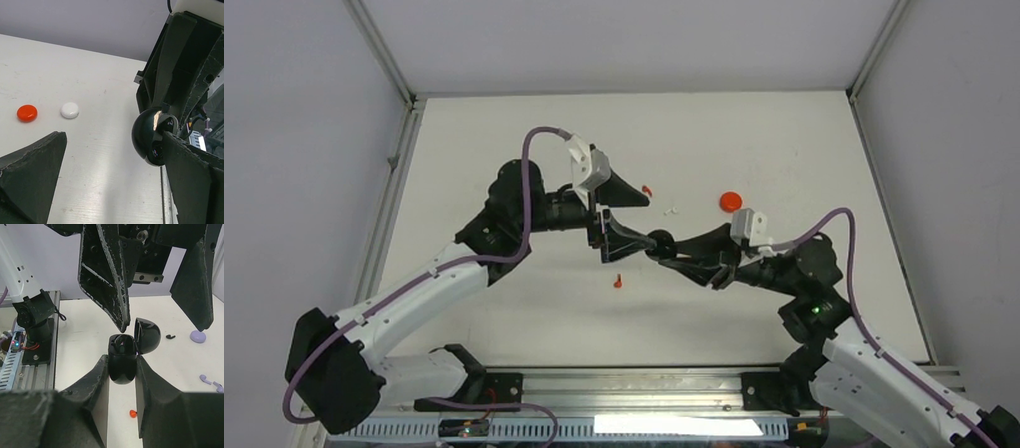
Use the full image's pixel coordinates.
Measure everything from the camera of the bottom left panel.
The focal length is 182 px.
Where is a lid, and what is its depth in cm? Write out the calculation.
Position in the image: (148, 336)
Endpoints: (147, 319), (147, 353)
Apparent span = 353 - 319 = 34 px
Real span: about 2.6 cm
Depth = focal length * real span / apparent span = 182 * 2.6 / 34 = 13.9 cm
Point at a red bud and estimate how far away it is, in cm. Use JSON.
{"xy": [133, 413], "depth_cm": 37.9}
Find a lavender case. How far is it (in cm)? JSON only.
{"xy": [198, 336], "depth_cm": 57.8}
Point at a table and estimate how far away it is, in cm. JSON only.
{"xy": [87, 324], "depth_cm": 60.9}
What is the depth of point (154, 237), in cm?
18.1
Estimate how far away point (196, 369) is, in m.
0.49
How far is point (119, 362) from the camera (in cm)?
12.2
